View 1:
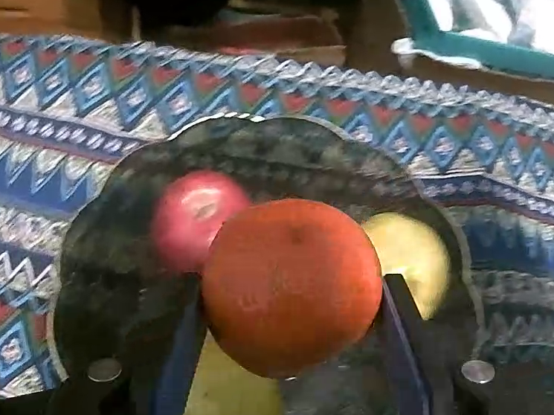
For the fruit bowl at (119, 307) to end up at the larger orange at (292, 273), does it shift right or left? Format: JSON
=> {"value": "right"}
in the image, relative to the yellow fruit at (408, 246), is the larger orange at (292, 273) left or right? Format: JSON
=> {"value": "left"}
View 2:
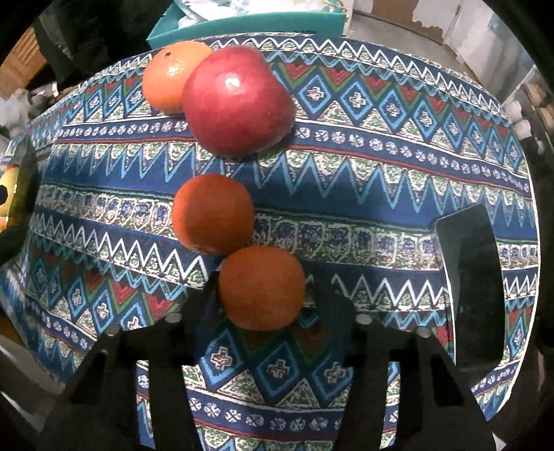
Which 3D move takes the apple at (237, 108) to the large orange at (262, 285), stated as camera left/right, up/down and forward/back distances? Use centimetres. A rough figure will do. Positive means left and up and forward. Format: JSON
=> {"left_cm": -1, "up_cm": -8, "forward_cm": 0}
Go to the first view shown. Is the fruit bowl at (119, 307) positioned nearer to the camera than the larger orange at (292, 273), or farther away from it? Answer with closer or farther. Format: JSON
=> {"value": "farther"}
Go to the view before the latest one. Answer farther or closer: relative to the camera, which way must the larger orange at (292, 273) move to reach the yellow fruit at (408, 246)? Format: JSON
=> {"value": "farther"}
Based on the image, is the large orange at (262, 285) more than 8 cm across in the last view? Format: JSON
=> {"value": false}
